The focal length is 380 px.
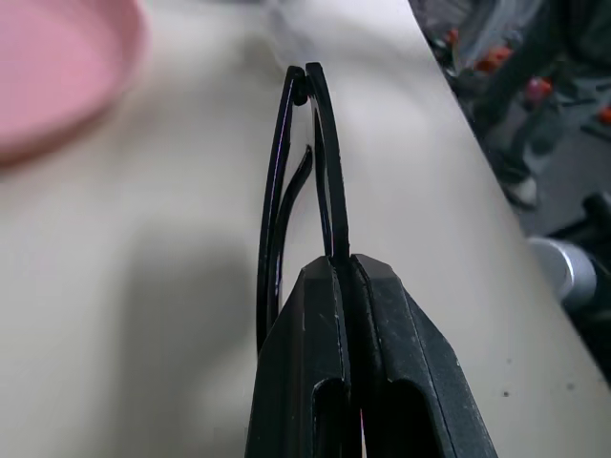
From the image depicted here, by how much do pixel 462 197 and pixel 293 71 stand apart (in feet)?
0.53

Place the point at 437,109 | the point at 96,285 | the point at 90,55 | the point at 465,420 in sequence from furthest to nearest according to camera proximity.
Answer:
the point at 437,109
the point at 90,55
the point at 96,285
the point at 465,420

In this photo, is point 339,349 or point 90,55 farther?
point 90,55

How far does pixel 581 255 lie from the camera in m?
0.36

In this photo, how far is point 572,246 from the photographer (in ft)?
1.24

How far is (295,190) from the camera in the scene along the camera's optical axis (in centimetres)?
11.7

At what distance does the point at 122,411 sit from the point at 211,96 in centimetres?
17.3

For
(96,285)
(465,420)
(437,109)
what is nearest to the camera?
(465,420)

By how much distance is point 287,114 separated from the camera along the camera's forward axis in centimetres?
11.9

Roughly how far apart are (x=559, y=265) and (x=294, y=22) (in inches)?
13.30

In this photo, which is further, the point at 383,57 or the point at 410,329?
the point at 383,57

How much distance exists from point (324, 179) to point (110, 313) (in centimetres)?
9.8

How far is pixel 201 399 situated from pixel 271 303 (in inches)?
2.09

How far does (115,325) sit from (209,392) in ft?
0.14

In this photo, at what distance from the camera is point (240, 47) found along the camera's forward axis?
26.1 cm

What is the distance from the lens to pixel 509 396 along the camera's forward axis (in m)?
0.17

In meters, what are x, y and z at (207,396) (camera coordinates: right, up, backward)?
(-0.036, -0.059, -0.133)

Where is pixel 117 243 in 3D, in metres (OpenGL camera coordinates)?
(-0.080, -0.005, -0.156)

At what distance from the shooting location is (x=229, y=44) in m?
0.26

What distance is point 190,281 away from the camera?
0.15 m

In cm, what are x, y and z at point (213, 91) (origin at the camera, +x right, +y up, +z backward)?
(-5.7, 8.6, -22.6)

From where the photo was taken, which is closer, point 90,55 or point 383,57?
point 90,55

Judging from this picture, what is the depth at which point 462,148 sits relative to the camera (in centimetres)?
26.9
